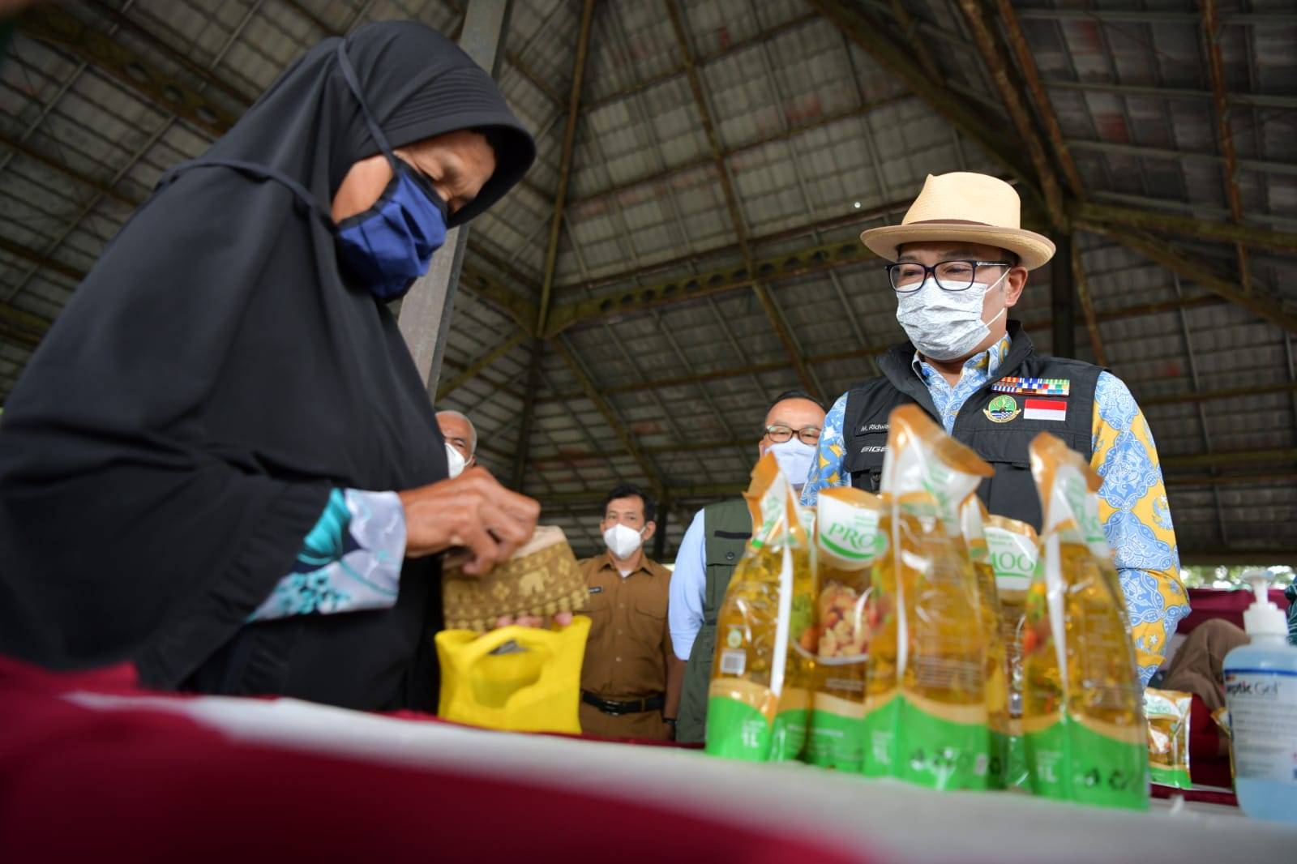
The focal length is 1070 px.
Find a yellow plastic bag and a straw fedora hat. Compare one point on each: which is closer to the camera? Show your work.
Yellow plastic bag: at (514, 677), depth ≈ 96.1 cm
Straw fedora hat: at (964, 218), depth ≈ 163.0 cm
Comparison: 96.1 < 163.0
Closer to the camera: yellow plastic bag
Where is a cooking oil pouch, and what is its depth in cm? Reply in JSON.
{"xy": [926, 618], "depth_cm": 76.6}
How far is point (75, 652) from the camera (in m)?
0.84
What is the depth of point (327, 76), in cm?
111.0
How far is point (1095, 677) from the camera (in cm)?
76.8
